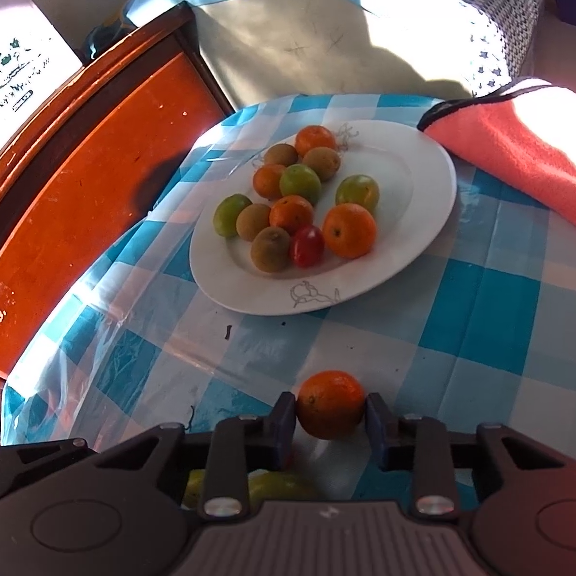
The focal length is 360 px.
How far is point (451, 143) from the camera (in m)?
0.228
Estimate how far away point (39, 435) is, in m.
0.256
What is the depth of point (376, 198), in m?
0.218
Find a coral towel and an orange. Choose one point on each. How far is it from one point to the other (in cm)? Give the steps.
Coral towel: at (533, 134), depth ≈ 19.4 cm
Orange: at (332, 400), depth ≈ 13.2 cm
Difference across the image ≈ 20.9 cm
Depth difference = 19.4 - 13.2 = 6.2 cm
Total distance = √(difference across the image² + depth difference²) = √(20.9² + 6.2²) = 21.8 cm
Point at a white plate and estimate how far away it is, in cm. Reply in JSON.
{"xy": [412, 171], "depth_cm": 23.4}
